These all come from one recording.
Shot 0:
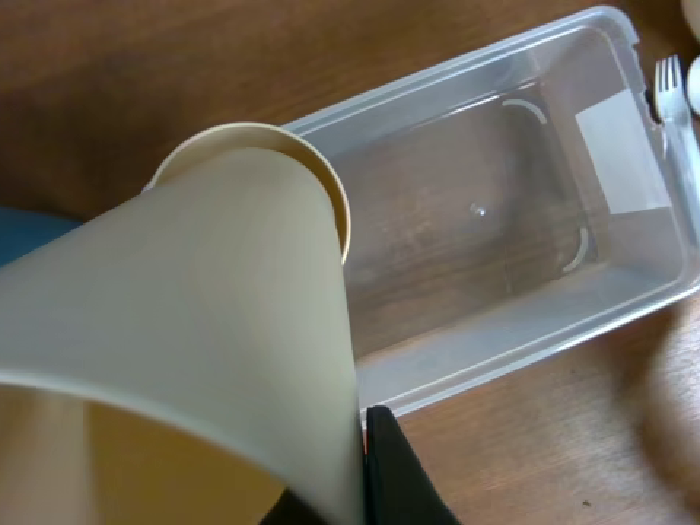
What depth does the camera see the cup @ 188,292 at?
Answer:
~72 mm
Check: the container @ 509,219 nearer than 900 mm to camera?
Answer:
yes
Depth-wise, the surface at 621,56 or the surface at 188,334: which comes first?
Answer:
the surface at 188,334
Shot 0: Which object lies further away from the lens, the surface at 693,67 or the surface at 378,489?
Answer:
the surface at 693,67
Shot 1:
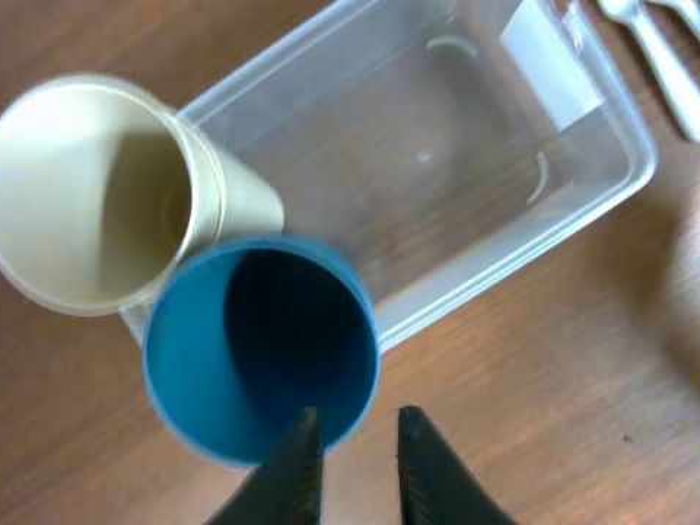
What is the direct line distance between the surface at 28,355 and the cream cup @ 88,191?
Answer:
~266 mm
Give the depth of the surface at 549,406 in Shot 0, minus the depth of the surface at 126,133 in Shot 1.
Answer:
168 mm
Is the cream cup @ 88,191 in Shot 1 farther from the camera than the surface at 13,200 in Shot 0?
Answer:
no
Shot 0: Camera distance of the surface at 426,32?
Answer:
~375 mm
